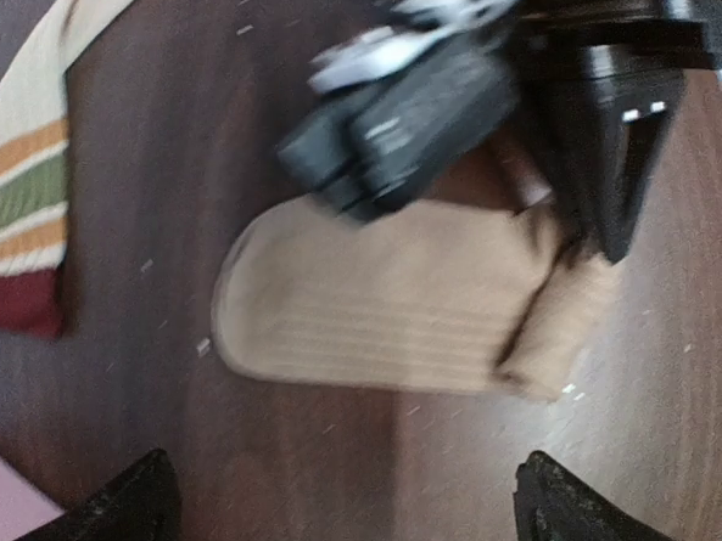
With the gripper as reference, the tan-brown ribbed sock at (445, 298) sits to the right.
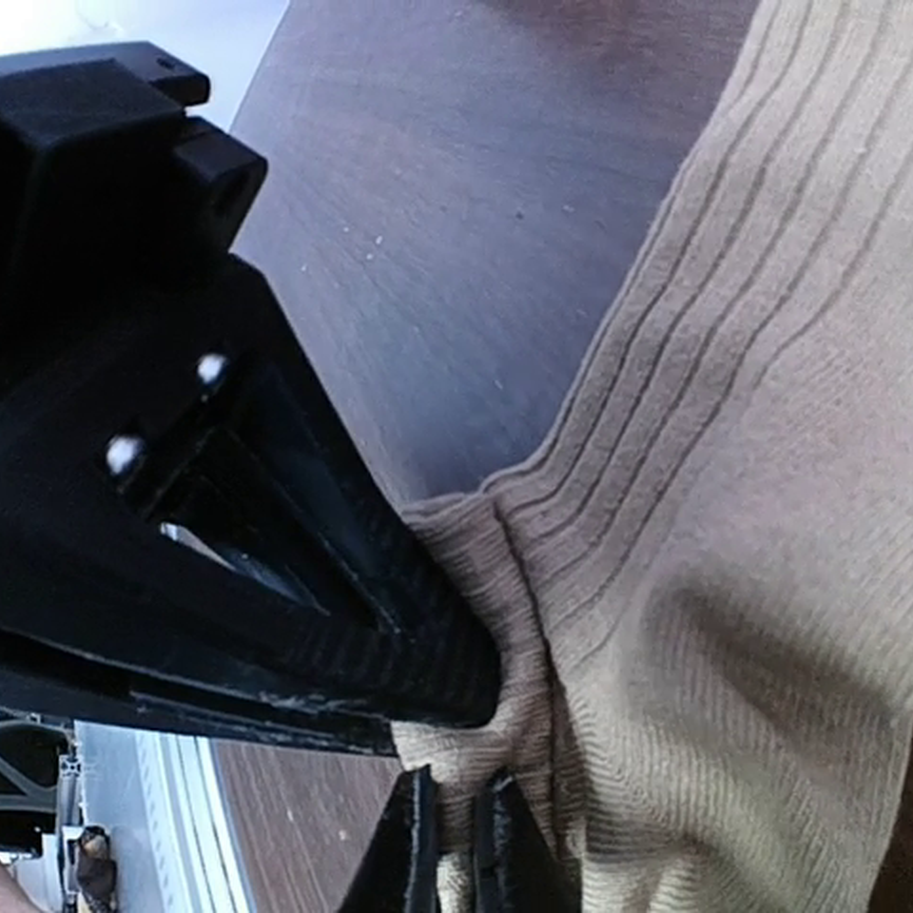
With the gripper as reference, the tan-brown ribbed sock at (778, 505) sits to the right.
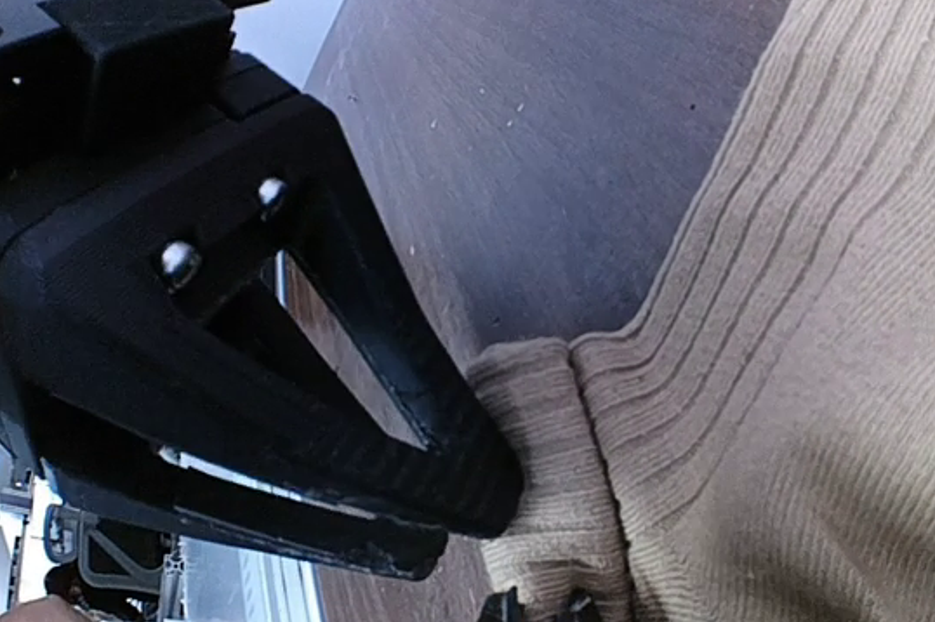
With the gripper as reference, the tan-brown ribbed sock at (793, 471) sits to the right.
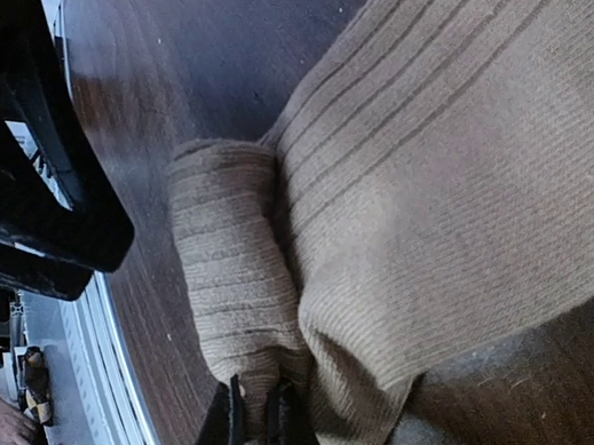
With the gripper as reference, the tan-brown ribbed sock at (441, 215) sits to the right.
